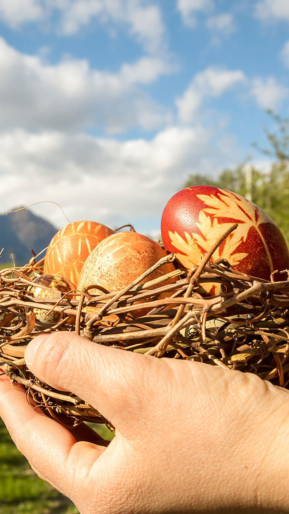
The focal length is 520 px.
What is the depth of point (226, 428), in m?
0.181
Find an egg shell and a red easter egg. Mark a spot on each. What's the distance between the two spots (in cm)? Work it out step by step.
Egg shell: at (123, 264), depth ~ 22.9 cm
Red easter egg: at (212, 221), depth ~ 23.4 cm
Difference in the image plane ~ 4.4 cm
Depth difference = 23.4 - 22.9 = 0.5 cm
Total distance = sqrt(difference in the image plane**2 + depth difference**2) = sqrt(4.4**2 + 0.5**2) = 4.4 cm
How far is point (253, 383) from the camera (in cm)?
18.6
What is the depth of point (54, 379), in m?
0.195
